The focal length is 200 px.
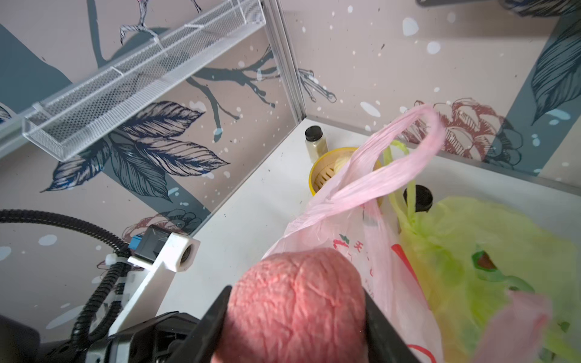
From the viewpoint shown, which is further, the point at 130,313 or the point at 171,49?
the point at 171,49

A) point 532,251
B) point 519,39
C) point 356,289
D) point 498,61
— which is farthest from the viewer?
point 498,61

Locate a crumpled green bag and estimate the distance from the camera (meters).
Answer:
(487,251), 0.198 meters

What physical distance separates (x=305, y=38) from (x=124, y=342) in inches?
26.02

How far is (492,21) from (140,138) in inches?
27.53

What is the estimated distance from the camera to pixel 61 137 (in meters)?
0.323

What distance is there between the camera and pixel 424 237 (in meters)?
0.229

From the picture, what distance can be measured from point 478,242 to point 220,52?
0.491 meters

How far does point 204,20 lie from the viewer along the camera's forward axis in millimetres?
435

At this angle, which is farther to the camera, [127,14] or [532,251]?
[127,14]

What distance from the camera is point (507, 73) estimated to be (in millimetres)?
361

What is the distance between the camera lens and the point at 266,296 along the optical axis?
2.90 inches

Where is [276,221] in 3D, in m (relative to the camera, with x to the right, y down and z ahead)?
(-0.037, 0.097, 0.505)

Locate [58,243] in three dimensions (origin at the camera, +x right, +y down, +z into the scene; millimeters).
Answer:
(-477, 121, 416)

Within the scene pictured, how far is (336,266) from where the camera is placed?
0.082m

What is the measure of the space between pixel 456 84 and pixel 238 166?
59.3cm

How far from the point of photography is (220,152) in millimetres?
611

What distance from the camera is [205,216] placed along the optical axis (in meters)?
0.648
